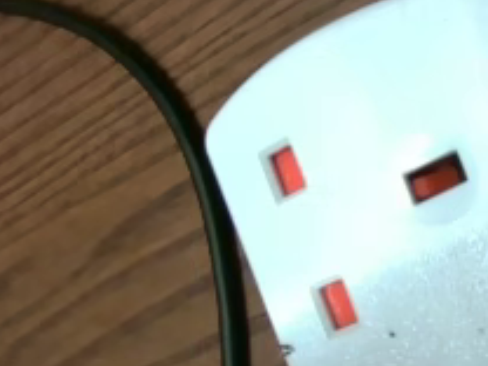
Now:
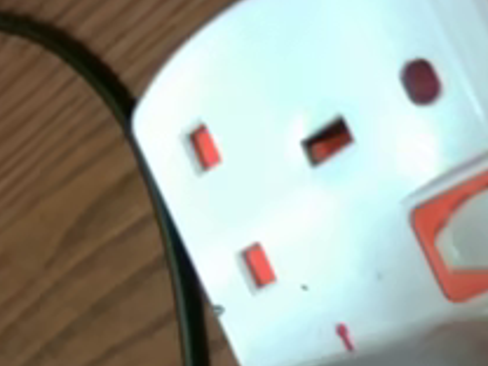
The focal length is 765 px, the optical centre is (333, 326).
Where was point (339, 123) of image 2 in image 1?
[451, 158]
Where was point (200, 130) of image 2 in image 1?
[284, 151]
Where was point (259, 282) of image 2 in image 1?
[337, 323]
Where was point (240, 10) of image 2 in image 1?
[346, 26]
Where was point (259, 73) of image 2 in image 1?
[361, 97]
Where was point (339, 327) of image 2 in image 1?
out of view
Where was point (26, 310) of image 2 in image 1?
[46, 322]
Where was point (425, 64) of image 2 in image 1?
out of view
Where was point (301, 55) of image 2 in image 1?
[414, 81]
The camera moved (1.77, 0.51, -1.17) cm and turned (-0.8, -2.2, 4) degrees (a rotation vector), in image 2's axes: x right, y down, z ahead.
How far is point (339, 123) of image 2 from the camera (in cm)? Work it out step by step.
In image 1: (451, 158)
Lens distortion: small
Without the rotation = (451, 158) rotated by (0.8, 2.2, -4) degrees = (469, 137)
Shift in x = 469 - 339 = 130 px
Pixels from centre = 469 - 333 = 136 px
Depth = (focal length × move right - pixels from centre × move ahead) / shift = (765 × 1.77 - 136 × (-1.17)) / 130 = (1354.05 - (-159.12)) / 130 = 1513.17 / 130 = 11.6 cm
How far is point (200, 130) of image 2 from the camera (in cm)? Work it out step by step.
In image 1: (284, 151)
Lens distortion: small
Without the rotation = (284, 151) rotated by (0.8, 2.2, -4) degrees = (301, 143)
Shift in x = 301 - 200 = 101 px
Pixels from centre = 301 - 333 = -32 px
Depth = (focal length × move right - pixels from centre × move ahead) / shift = (765 × 1.77 - (-32) × (-1.17)) / 101 = (1354.05 - 37.44) / 101 = 1316.61 / 101 = 13.0 cm
